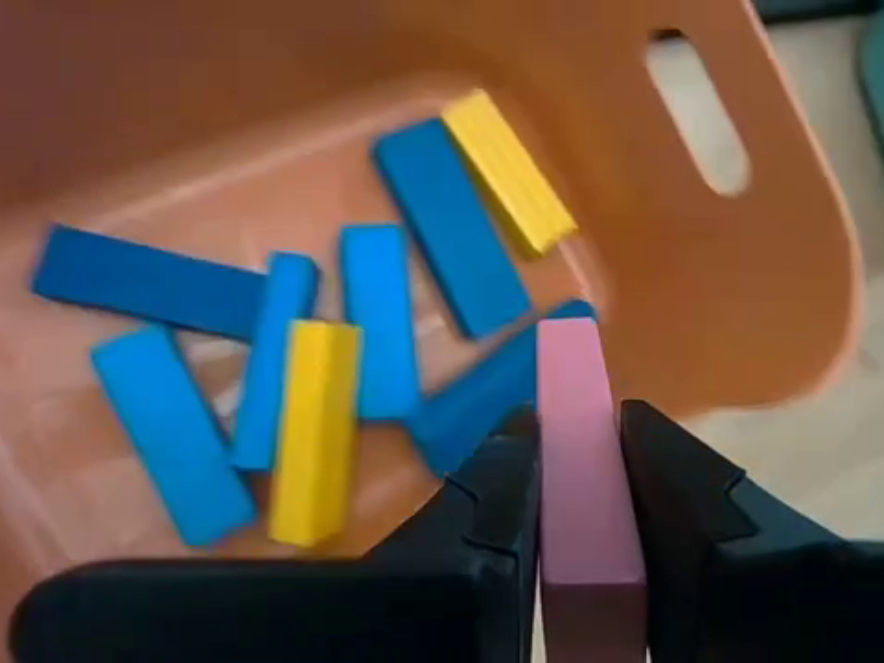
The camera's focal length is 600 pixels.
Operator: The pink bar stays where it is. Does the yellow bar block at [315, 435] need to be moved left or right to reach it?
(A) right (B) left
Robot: A
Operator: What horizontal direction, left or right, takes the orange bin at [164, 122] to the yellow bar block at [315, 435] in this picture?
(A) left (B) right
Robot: B
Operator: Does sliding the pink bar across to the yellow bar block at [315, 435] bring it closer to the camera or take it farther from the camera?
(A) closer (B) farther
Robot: B
